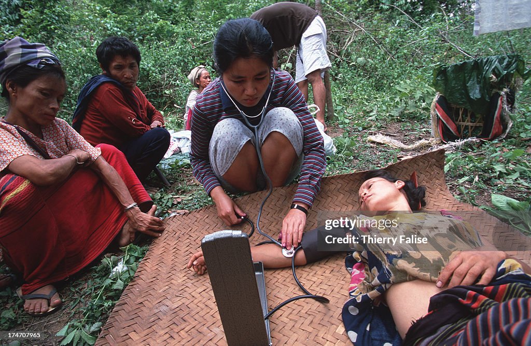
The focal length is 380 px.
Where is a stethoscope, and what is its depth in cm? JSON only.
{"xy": [261, 161], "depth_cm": 127.0}
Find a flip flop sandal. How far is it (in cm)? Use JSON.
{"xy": [40, 297], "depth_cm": 110.8}
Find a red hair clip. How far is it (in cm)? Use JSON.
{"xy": [416, 184], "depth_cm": 117.3}
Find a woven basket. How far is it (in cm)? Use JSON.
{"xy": [469, 120], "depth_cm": 189.2}
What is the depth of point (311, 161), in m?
1.217
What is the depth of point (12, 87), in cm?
108.9
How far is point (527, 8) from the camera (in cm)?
198.2
